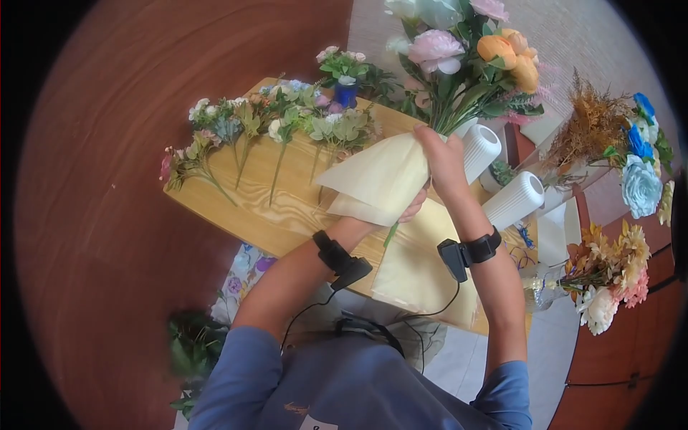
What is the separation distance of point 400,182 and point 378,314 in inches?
37.23

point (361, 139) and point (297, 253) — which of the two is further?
point (361, 139)

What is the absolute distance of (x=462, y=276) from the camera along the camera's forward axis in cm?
31.0

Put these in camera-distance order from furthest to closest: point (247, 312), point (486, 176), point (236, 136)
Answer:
1. point (486, 176)
2. point (236, 136)
3. point (247, 312)

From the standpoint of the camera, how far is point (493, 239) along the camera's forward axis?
0.276m

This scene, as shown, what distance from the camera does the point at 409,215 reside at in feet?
1.123

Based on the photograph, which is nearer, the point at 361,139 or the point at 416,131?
the point at 416,131

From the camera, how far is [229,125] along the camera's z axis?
545 mm

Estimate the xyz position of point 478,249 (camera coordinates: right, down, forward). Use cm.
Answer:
(18.5, 3.6, 28.5)

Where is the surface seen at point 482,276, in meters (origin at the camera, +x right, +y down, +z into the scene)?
(0.201, 0.080, 0.293)

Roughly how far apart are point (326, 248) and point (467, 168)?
0.382m

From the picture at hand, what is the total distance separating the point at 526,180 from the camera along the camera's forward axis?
387 millimetres

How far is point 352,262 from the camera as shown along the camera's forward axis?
13.56 inches

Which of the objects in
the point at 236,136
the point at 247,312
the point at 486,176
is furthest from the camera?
the point at 486,176

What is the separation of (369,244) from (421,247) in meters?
0.121

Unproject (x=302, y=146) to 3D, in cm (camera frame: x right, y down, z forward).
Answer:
(-14.0, -21.8, 57.9)

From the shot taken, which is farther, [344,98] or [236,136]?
[344,98]

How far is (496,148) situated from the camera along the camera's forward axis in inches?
16.42

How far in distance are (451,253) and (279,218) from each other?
0.373 meters

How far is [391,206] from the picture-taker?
307 mm

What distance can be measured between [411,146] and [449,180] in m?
0.075

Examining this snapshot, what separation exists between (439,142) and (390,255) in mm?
280

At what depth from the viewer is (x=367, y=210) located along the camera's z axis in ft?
1.017
